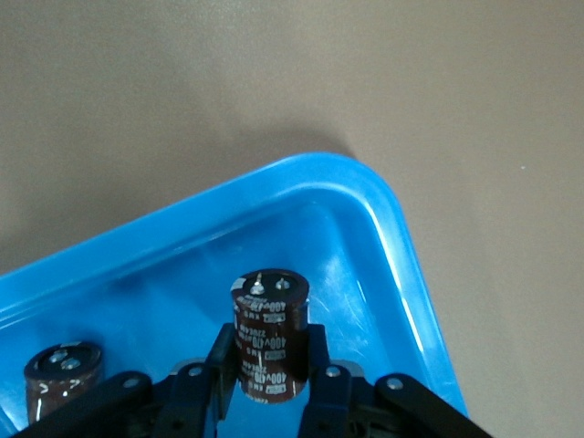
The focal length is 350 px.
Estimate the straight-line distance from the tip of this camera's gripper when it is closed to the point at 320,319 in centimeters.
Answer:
3.1

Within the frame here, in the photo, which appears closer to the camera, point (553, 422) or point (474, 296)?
point (474, 296)

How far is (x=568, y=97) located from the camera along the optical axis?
0.164 meters

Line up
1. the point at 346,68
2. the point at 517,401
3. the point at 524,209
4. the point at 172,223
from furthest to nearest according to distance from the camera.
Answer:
the point at 517,401, the point at 524,209, the point at 346,68, the point at 172,223

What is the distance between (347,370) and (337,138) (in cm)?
9.8

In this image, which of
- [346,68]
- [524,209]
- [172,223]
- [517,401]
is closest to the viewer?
[172,223]

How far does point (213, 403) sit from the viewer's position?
109 millimetres

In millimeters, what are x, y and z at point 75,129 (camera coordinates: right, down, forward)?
(-95, -41, 151)

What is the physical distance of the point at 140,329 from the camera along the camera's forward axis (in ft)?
0.568

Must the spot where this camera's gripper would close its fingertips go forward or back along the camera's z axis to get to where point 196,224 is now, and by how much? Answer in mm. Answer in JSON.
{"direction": "back", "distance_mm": 31}

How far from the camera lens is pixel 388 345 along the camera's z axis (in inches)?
7.06

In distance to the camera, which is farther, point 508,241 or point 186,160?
point 508,241

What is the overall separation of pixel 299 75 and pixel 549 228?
0.482ft

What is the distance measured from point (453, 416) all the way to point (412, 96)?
0.416ft

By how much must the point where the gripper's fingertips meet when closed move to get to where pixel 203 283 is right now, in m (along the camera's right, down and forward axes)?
(-0.033, -0.033, 0.006)

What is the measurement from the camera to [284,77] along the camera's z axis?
0.501ft

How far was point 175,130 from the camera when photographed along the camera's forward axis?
0.155 m

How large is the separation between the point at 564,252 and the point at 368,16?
0.154 metres

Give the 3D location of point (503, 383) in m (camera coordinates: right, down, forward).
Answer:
(0.120, 0.092, 0.201)

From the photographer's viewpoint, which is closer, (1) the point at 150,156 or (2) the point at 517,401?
(1) the point at 150,156

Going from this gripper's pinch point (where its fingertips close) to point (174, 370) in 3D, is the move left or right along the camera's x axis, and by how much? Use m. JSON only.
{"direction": "left", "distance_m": 0.034}

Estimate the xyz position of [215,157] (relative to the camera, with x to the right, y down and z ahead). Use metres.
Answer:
(-0.035, -0.029, 0.159)

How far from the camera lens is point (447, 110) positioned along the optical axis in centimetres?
16.1

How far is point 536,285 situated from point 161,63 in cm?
21.4

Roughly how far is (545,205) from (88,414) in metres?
0.208

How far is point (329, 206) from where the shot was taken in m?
0.159

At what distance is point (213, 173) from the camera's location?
0.160 metres
